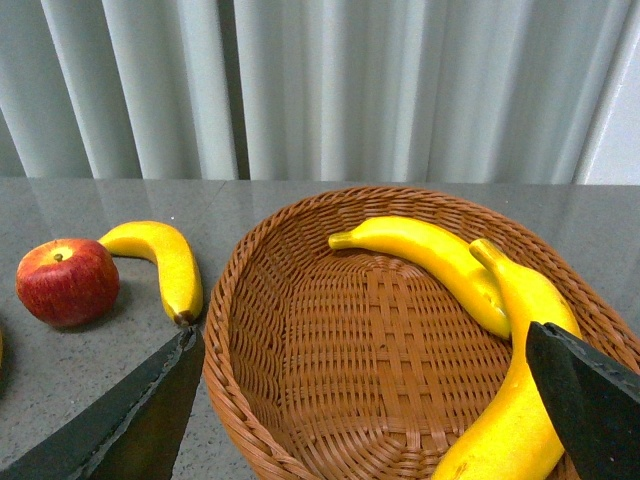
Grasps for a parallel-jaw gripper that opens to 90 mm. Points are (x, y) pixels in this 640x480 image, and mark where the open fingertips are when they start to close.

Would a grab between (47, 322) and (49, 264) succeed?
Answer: Yes

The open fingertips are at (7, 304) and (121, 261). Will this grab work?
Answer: Yes

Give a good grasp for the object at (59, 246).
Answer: [[5, 302], [127, 266]]

